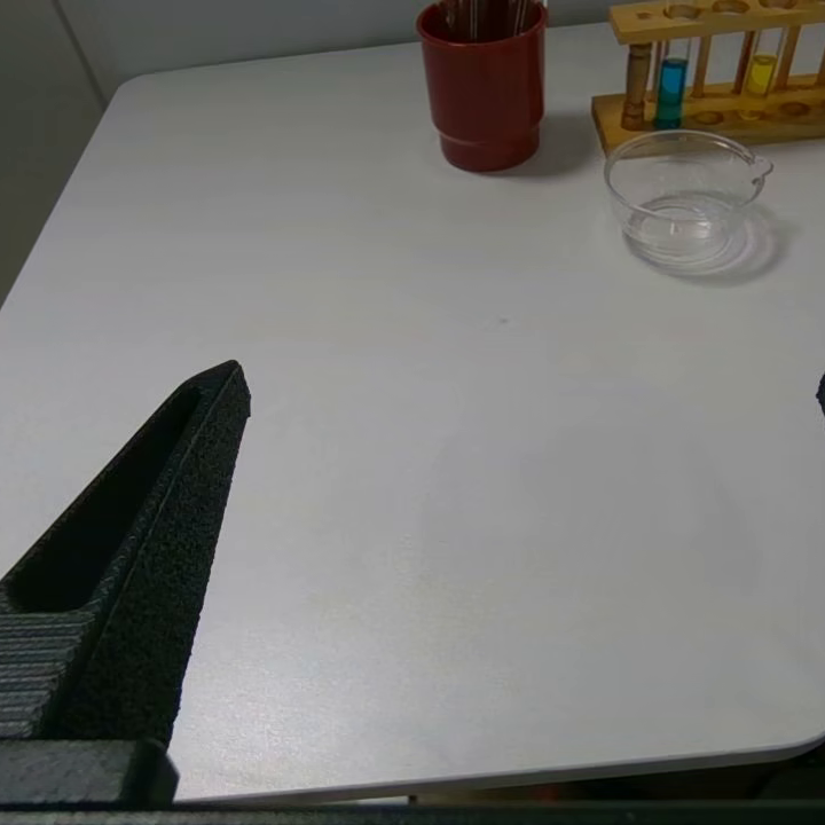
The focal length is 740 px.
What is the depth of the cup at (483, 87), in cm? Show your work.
Physical size ~ 7.3 cm
Edges: (427, 88), (542, 86)
Apparent size = sqrt((542 - 427)**2 + (88 - 86)**2) = 115 px
Distance from the camera = focal length * physical size / apparent size = 740 * 7.3 / 115 = 47.0 cm
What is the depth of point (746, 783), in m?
0.26
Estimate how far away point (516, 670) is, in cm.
28.1
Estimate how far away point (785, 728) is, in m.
0.26
